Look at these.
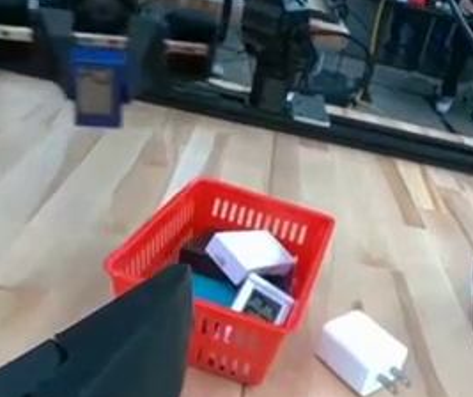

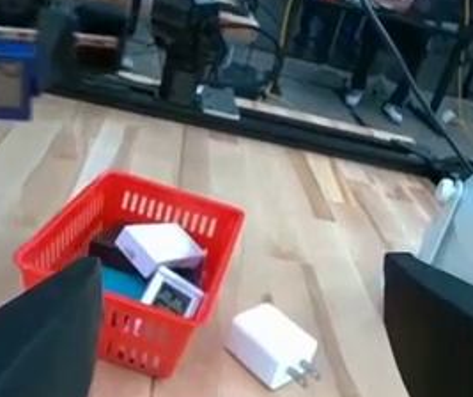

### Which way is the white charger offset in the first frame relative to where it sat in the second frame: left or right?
Right.

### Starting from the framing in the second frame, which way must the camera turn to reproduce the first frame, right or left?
Left.

